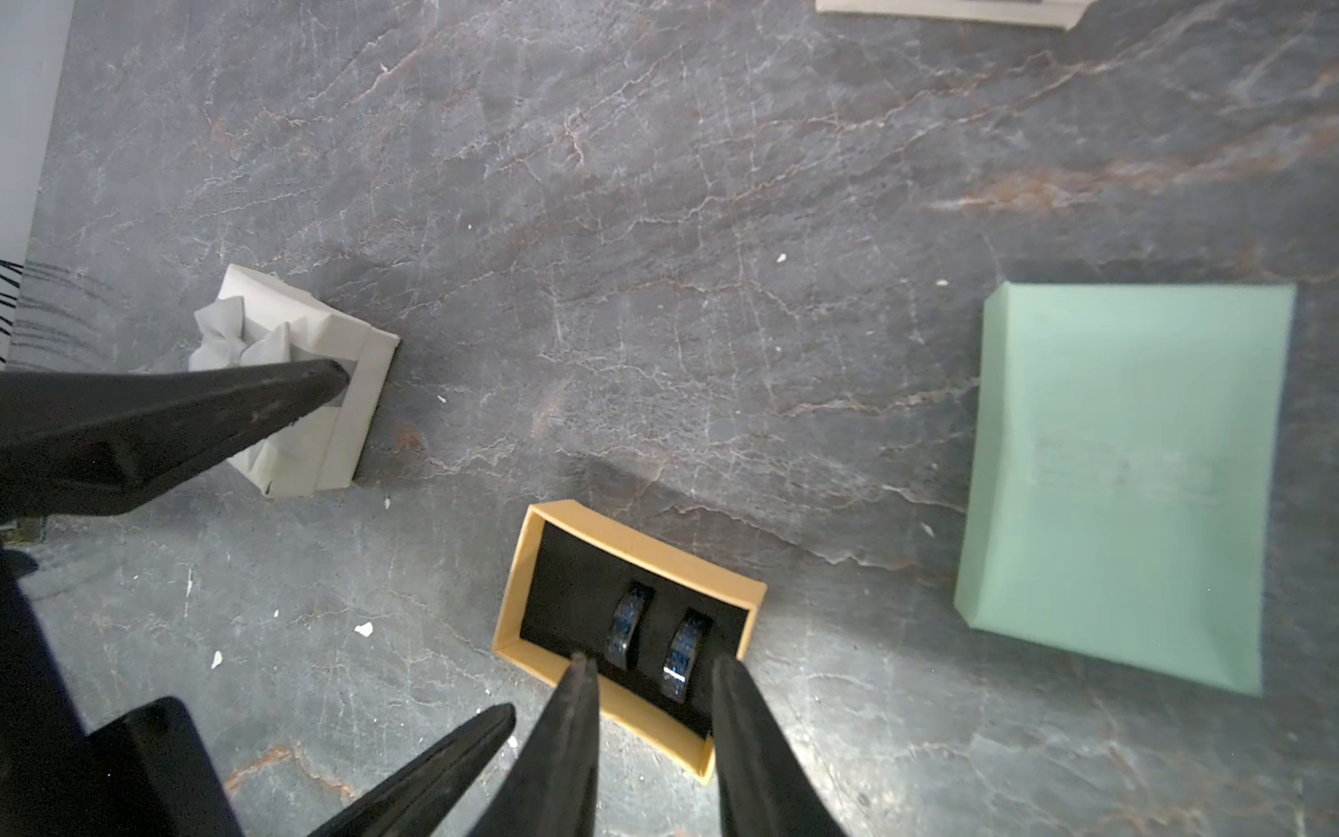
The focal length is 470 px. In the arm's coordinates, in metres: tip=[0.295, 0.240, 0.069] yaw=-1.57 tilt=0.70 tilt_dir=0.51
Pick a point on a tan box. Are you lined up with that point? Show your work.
Tan box: at (681, 562)
Going straight down, the gripper lands at: (725, 615)
Offset right in the image ~ -0.013 m
Offset up in the image ~ 0.014 m
Image right, in the arm's axes = (cos(yaw), sin(yaw)) = (cos(-1.57), sin(-1.57)) = (0.001, -1.000)
Image up, in the arm's axes = (-sin(yaw), cos(yaw)) = (1.000, 0.001)
Move = offset right * image right + offset up * image up = -0.013 * (0.001, -1.000) + 0.014 * (1.000, 0.001) = (0.014, 0.013) m
Target = tip + move = (0.295, 0.240) + (0.014, 0.013) = (0.309, 0.253) m
Length of the move = sqrt(0.014**2 + 0.013**2) = 0.019 m
Lined up (within 0.02 m)? 0.019 < 0.02, so yes
